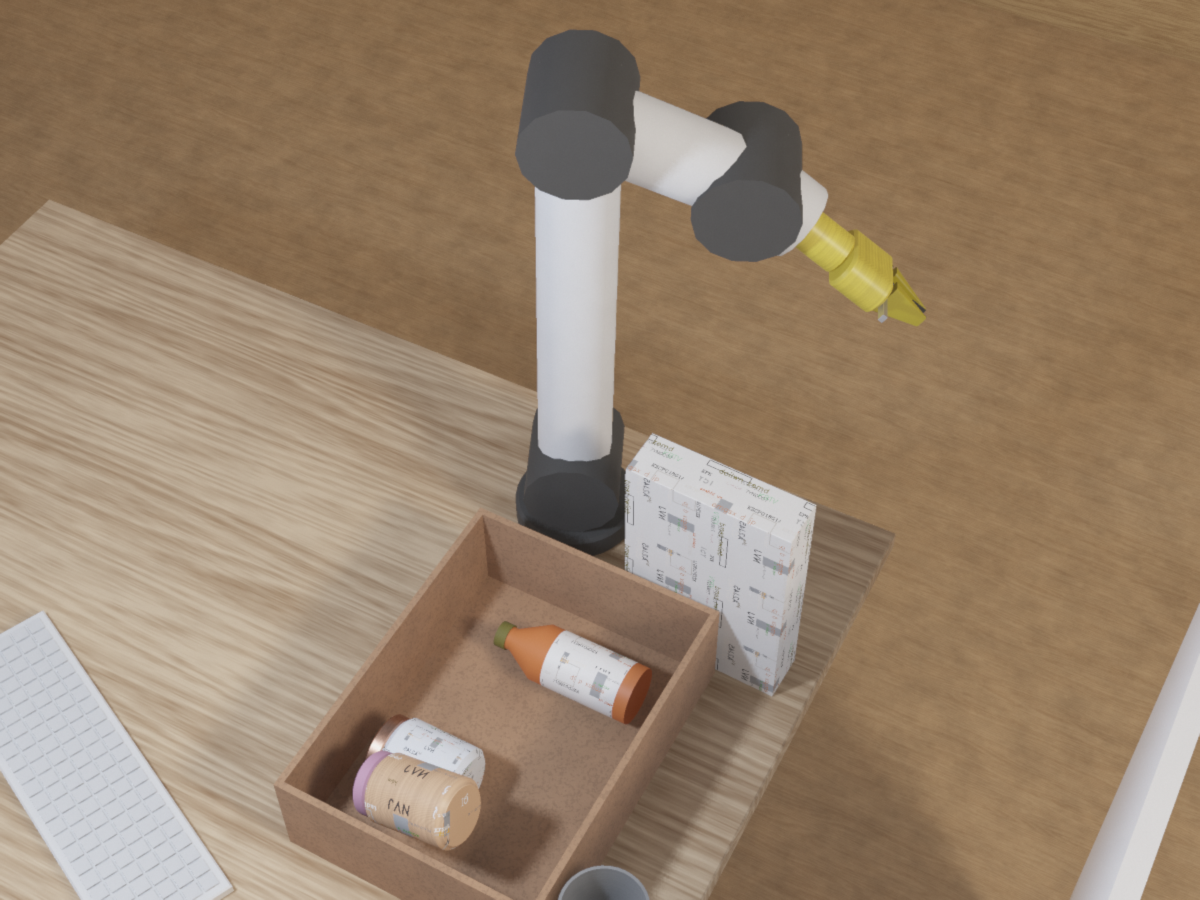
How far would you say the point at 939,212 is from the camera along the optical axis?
3.875 meters

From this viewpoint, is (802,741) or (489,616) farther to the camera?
(802,741)

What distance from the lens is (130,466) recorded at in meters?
2.195

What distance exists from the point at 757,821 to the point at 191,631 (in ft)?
4.011

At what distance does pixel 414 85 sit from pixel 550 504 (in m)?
2.349

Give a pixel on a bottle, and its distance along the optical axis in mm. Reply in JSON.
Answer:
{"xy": [578, 669], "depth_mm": 1923}

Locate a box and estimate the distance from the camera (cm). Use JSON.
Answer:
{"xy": [722, 552], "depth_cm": 183.2}

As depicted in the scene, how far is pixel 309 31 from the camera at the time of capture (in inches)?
169.41

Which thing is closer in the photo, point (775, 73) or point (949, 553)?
point (949, 553)

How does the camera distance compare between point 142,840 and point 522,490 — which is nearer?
point 142,840

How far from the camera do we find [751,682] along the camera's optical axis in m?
1.978

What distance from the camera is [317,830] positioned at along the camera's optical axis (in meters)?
1.802

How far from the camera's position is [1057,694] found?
3084mm

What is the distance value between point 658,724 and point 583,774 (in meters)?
0.121

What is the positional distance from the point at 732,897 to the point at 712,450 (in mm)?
935

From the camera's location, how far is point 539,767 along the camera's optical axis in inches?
75.47

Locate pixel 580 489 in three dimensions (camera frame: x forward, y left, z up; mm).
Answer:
(2015, 22, -45)

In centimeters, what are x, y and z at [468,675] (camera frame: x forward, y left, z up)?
(199.3, 14.8, -25.3)

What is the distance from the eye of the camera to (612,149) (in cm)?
162.8
